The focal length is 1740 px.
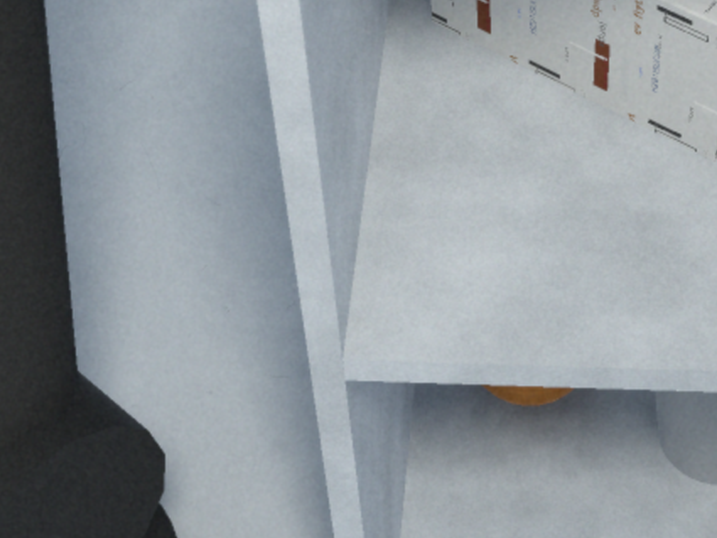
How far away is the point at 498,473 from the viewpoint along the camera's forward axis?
32.09 inches

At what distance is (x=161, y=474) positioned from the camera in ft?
2.305

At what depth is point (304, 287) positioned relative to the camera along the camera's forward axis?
0.537m

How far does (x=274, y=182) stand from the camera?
96.5cm

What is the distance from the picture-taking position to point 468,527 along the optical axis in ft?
2.614

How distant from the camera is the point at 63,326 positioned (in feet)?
2.104

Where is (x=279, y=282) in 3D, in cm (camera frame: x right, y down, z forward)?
(-4.1, 0.7, 91.7)

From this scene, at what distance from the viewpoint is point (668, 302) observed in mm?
570

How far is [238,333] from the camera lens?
2.941 feet

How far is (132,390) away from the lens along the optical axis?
2.877 feet
